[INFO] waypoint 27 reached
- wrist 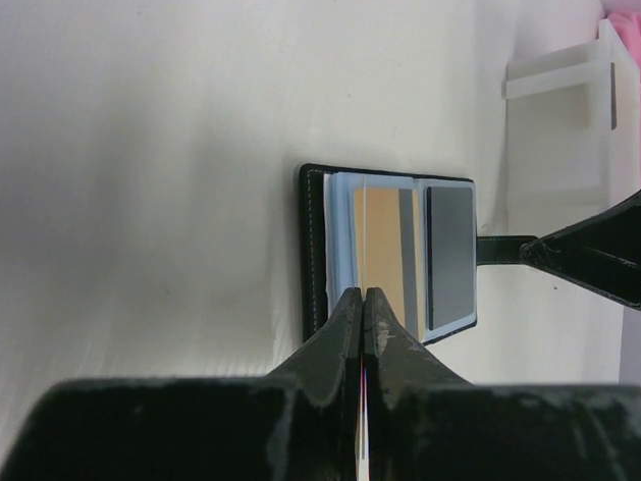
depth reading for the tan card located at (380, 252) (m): 0.217
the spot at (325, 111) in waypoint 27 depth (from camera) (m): 0.211
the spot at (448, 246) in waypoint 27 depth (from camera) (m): 0.266
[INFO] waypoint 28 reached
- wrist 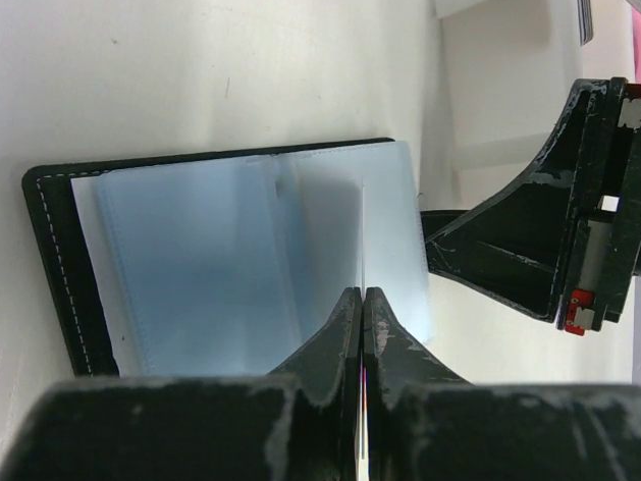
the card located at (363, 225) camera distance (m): 0.187
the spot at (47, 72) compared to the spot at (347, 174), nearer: spot at (47, 72)
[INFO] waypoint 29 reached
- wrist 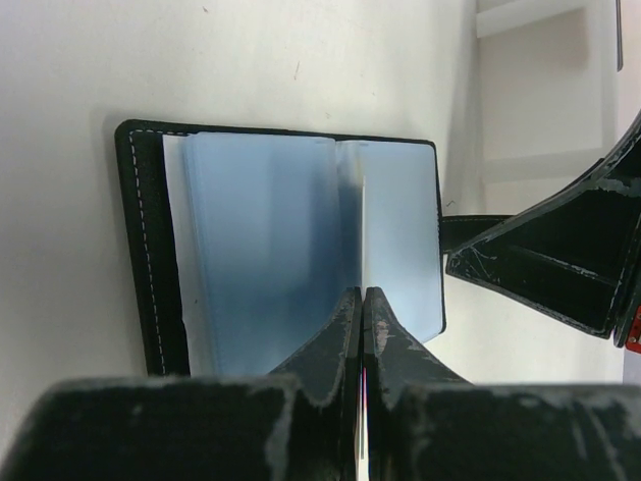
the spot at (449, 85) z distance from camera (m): 0.246
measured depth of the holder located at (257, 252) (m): 0.143
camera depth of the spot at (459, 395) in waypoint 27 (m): 0.032
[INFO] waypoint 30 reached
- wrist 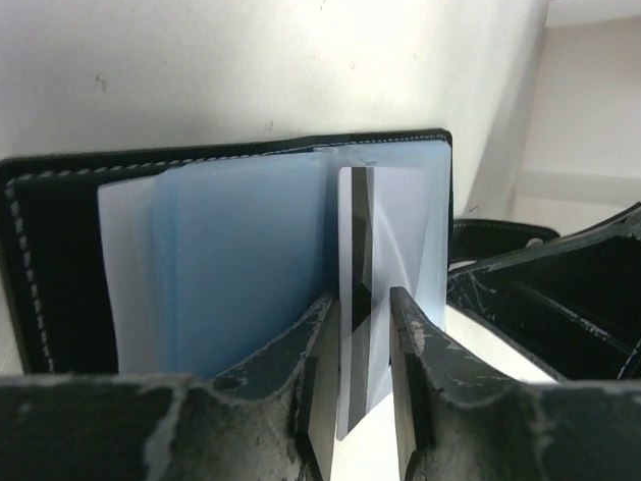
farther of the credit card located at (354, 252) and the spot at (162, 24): credit card located at (354, 252)
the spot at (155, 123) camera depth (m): 0.109
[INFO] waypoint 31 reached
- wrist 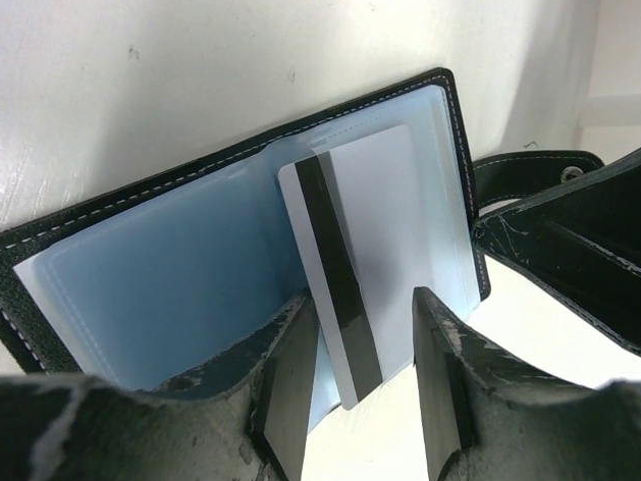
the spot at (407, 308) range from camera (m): 0.162
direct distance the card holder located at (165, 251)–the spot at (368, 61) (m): 0.090
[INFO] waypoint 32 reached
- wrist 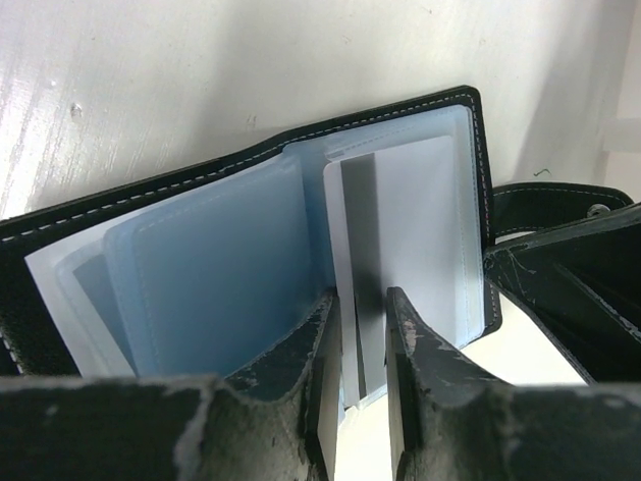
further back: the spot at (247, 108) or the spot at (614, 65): spot at (614, 65)
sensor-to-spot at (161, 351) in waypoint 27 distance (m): 0.158
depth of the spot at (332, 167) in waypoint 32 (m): 0.129
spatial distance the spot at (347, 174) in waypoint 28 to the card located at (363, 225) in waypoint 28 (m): 0.024
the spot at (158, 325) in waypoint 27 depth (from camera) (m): 0.157
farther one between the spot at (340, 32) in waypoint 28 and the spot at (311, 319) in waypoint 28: spot at (340, 32) in waypoint 28
